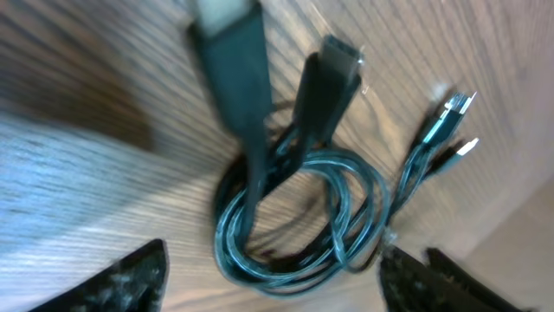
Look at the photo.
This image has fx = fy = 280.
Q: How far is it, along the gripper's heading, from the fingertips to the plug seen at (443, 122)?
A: About 0.128 m
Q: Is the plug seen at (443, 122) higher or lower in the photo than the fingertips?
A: Higher
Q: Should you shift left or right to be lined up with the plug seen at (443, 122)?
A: Right
